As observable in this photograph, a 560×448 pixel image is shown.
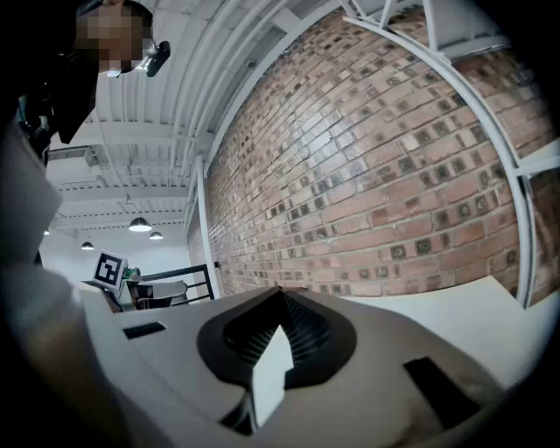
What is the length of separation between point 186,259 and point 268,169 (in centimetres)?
447.1

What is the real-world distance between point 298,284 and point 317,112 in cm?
84.0

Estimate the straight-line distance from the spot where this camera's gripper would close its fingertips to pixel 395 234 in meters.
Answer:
0.428

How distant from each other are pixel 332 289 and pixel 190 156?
8.268 feet

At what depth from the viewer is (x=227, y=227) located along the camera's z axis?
129.1cm

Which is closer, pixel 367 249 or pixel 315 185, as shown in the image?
pixel 367 249

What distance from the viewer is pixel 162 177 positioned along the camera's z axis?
216.8cm

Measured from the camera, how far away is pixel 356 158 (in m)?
0.404

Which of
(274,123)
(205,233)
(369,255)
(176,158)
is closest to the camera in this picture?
(369,255)

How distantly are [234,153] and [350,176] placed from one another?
3.575 ft

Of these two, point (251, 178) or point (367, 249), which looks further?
point (251, 178)

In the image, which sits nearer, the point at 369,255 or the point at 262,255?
the point at 369,255

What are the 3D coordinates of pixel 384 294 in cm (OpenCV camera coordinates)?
(35.7, 25.0, 34.9)

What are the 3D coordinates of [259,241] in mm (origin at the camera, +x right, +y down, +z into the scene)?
(-143, 137, 876)

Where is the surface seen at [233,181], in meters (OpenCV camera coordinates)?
(-0.437, -0.369, 1.149)

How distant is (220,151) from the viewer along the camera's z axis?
1430 millimetres

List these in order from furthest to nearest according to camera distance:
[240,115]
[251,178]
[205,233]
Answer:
[205,233] > [240,115] > [251,178]

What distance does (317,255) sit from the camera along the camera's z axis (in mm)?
552

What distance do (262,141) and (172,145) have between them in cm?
154.5

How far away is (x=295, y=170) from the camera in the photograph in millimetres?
614

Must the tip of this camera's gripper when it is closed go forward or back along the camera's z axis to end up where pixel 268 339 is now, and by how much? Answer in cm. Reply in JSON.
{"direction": "back", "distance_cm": 2.2}

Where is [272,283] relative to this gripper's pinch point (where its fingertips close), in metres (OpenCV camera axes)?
(-0.045, 0.342, 0.693)

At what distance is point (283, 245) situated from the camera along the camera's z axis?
70.0cm

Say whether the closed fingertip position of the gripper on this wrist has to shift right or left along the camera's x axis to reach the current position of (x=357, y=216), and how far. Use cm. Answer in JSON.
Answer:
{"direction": "right", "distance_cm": 27.4}

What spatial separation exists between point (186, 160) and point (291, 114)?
208.9 cm

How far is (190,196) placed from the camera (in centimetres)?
271.4

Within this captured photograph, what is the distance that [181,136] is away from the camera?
1.322 m
